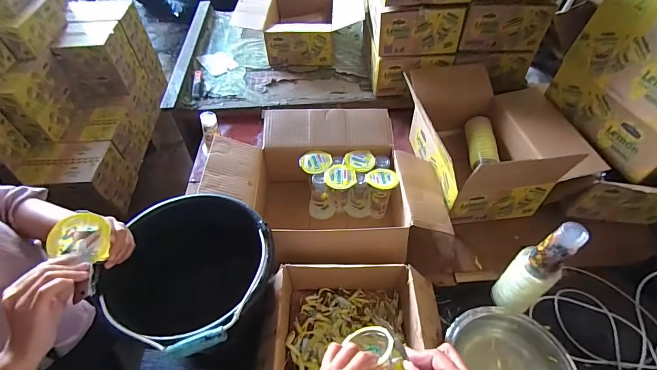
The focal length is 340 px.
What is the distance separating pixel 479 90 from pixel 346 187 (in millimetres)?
524

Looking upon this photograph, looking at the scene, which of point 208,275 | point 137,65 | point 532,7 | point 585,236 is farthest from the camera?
point 137,65

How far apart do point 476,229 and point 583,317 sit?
0.274 meters

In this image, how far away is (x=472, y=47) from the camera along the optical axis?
1016 mm

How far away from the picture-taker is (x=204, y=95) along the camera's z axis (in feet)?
3.810

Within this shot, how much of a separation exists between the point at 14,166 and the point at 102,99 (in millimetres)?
550

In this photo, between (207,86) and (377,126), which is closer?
(377,126)

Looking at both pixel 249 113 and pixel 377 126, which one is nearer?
pixel 377 126

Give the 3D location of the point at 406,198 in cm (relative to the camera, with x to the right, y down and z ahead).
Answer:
(17.7, 3.0, 77.4)

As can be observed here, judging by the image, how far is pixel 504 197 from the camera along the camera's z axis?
0.818 meters

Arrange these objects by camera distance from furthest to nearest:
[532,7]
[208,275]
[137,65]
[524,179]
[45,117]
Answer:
[137,65]
[45,117]
[532,7]
[524,179]
[208,275]

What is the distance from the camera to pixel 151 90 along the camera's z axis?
75.12 inches

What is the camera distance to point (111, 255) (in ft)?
1.613

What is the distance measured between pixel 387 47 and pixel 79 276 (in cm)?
92.5

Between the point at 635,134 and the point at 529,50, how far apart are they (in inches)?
15.93

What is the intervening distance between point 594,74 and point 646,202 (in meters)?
0.328

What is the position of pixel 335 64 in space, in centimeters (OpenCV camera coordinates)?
(2.6, -44.6, 126.4)

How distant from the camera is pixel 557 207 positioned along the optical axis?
86.5cm

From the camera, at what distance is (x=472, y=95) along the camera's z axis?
100.2 centimetres

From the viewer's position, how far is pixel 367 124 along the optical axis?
0.895 m

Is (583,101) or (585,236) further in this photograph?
(583,101)

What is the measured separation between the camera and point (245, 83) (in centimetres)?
120.3

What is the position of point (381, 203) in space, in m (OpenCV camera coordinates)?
(0.129, 0.046, 0.835)
